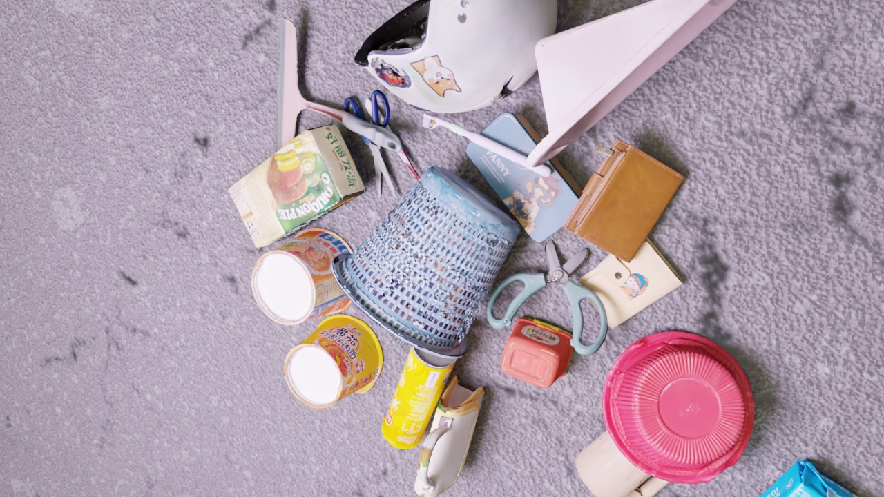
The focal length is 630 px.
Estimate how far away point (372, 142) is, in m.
0.958
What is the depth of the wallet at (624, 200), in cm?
79.9
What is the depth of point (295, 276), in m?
0.965
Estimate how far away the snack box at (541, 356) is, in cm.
90.1
